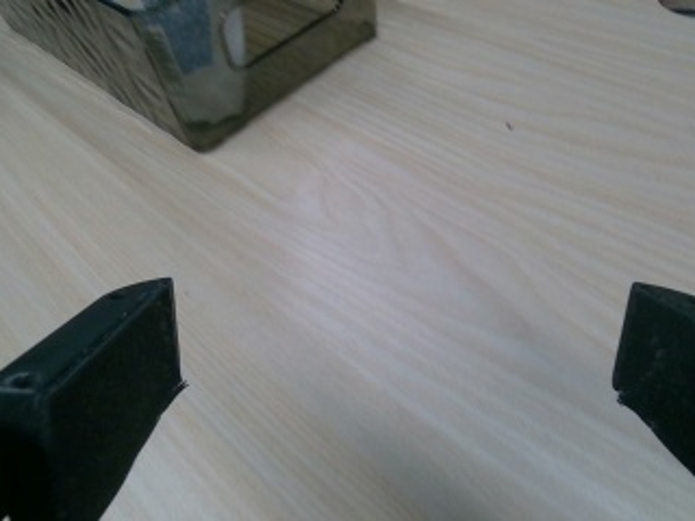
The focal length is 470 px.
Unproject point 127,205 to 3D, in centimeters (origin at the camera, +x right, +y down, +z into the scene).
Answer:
(-11.2, -2.8, 23.9)

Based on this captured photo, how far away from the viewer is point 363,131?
0.255 meters

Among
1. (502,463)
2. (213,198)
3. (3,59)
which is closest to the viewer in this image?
(502,463)

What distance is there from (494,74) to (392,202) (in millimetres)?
116

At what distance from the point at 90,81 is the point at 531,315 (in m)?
0.307

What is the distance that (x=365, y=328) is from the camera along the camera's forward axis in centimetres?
18.5

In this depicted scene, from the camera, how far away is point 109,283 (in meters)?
0.211

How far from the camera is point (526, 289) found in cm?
18.9

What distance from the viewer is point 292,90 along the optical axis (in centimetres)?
27.9

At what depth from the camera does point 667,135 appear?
0.232 metres

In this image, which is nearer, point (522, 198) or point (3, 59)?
point (522, 198)

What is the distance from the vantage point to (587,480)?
14.7 centimetres

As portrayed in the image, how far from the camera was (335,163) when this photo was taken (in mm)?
243

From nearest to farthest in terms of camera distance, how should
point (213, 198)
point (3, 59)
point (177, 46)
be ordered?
point (177, 46), point (213, 198), point (3, 59)

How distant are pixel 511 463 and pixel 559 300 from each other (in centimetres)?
6.7

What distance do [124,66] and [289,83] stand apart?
0.087m

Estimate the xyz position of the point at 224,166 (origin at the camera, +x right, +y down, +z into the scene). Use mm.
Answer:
(-65, -50, 249)

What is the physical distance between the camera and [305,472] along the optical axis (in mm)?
156

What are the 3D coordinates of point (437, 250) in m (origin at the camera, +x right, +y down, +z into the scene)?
(0.039, -0.004, 0.204)

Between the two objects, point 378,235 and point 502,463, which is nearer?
point 502,463

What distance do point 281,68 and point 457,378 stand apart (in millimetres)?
192

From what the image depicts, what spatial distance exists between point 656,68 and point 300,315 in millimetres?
245

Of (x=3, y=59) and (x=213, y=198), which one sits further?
(x=3, y=59)
